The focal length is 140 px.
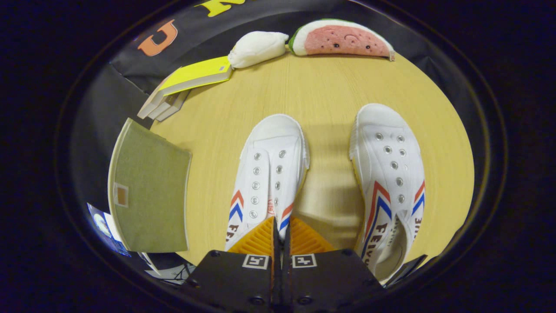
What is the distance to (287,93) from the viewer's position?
0.752ft

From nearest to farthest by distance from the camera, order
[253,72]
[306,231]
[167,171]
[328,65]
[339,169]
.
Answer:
1. [306,231]
2. [339,169]
3. [167,171]
4. [328,65]
5. [253,72]

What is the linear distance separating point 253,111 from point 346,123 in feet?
0.53

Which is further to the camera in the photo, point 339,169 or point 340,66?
point 340,66

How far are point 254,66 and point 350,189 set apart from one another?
1.406ft

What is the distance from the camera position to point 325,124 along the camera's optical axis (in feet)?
0.61

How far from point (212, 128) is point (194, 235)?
0.851ft

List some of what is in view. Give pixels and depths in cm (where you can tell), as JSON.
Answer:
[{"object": "yellow cover", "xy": [186, 84], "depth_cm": 28.7}, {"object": "olive fabric storage box", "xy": [147, 195]}, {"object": "white plush", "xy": [256, 47]}, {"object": "watermelon-slice plush", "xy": [341, 39]}, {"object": "wooden table", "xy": [330, 91], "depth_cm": 20.2}]

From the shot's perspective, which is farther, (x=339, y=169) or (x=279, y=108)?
(x=279, y=108)

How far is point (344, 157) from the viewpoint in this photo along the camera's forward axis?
16.4 cm

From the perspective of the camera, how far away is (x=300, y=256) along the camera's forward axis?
64mm

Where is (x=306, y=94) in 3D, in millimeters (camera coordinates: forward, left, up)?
(215, -42, 129)

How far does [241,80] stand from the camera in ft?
1.00

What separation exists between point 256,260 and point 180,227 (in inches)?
9.99

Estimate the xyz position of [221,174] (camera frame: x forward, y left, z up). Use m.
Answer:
(0.215, 0.099, -0.028)

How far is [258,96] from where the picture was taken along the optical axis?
0.25 meters

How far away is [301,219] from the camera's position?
0.16 meters

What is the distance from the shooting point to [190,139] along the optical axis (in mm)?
283
